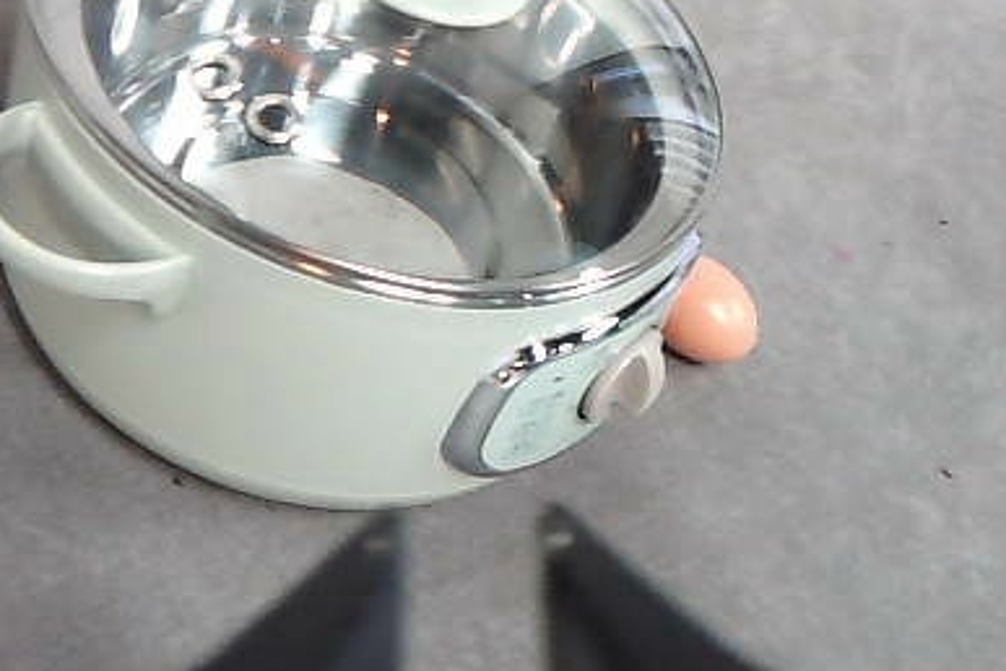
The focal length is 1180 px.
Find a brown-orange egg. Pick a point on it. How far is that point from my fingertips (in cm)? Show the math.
Where the fingertips would meet: at (470, 544), depth ≈ 13.3 cm
Brown-orange egg: at (716, 315), depth ≈ 52.1 cm
Forward = object depth - fingertip depth = 52.1 - 13.3 = 38.8 cm
Right of the fingertips ≈ 10.8 cm
Down from the fingertips ≈ -2.2 cm
Straight-line distance = √(forward² + right² + down²) = √(38.8² + 10.8² + (-2.2)²) = 40.3 cm
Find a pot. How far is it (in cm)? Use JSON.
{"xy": [352, 146], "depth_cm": 52.5}
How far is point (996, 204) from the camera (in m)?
0.705
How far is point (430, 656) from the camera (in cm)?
40.9
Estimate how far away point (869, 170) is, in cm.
68.7
